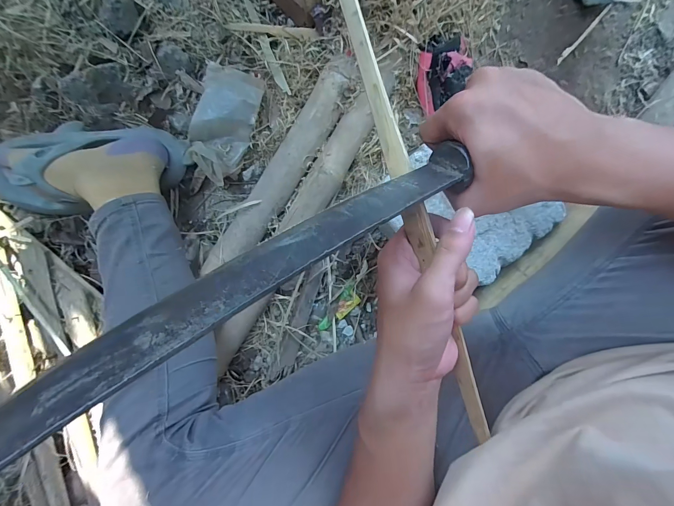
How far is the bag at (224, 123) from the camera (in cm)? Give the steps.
Edges: (242, 71), (209, 179)
Actual span ~ 17.4 cm
Span in the image = sqrt((242 - 209)**2 + (179 - 71)**2) = 113 px
Focal length ~ 330 px
Distance from the camera = focal length * actual span / span in the image = 330 * 17.4 / 113 = 50.8 cm
